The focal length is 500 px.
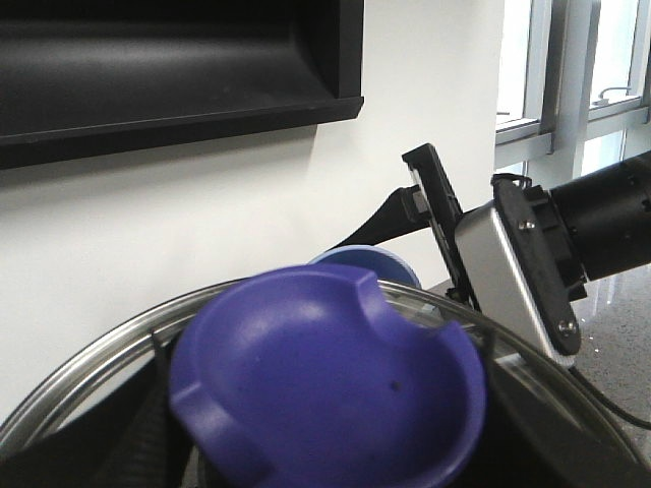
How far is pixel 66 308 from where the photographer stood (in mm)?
458

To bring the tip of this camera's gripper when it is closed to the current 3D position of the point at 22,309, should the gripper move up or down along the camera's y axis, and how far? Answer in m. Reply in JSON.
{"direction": "down", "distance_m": 0.041}

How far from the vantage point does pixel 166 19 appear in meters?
0.441

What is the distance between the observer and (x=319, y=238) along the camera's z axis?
0.637 meters

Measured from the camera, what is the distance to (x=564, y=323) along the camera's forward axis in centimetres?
21.9

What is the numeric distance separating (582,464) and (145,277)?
0.477 metres

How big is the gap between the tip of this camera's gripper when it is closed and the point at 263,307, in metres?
0.019

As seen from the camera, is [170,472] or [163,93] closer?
[170,472]

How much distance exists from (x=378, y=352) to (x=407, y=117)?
24.20 inches

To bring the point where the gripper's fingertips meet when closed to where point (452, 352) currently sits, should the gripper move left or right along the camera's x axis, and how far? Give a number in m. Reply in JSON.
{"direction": "right", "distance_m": 0.026}

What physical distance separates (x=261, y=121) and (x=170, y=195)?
12.0 cm

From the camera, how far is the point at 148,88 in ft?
1.370

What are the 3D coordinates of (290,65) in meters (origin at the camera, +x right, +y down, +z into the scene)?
(-0.037, -0.162, 0.515)

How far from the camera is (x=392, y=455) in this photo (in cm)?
9.2

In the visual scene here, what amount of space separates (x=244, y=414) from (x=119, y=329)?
9.3cm

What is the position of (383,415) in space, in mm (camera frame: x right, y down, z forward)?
(11, 38, 99)

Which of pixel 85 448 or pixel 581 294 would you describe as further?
pixel 581 294

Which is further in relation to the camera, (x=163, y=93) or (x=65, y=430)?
(x=163, y=93)

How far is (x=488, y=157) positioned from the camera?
83.3cm

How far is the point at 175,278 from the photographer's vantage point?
1.710 ft

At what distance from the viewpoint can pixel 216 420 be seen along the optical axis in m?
0.086

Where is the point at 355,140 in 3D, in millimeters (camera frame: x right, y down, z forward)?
(38, -106, 640)

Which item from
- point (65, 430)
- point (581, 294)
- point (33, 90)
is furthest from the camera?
point (33, 90)

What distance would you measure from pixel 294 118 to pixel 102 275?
0.235 meters

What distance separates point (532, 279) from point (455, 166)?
58.7cm

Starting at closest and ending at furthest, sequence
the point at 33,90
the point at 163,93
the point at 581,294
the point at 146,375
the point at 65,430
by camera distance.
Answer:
the point at 65,430, the point at 146,375, the point at 581,294, the point at 33,90, the point at 163,93

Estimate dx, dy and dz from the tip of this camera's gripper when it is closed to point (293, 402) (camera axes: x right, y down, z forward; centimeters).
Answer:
(-0.6, 0.3, -1.4)
